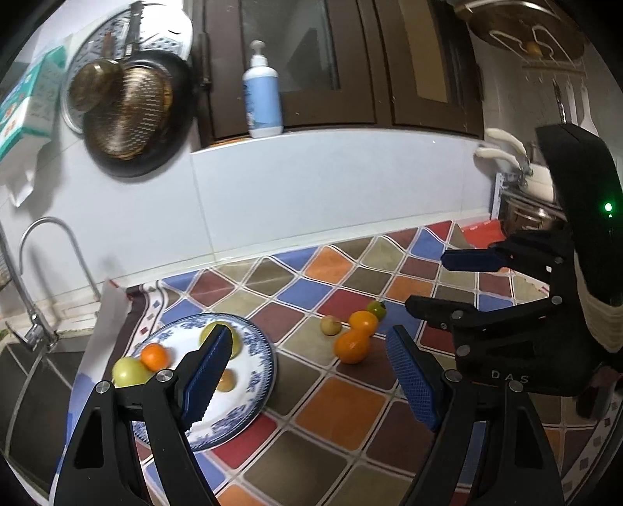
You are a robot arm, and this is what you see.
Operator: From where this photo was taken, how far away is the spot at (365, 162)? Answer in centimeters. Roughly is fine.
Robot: Approx. 41 cm
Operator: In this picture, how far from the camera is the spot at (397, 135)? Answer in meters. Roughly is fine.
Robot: Approx. 0.40 m
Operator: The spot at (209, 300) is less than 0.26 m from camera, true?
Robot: No
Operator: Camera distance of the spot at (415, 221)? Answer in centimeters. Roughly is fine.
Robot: Approx. 49 cm
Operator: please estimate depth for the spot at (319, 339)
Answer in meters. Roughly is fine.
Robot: Approx. 0.30 m
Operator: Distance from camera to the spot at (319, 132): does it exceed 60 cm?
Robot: No
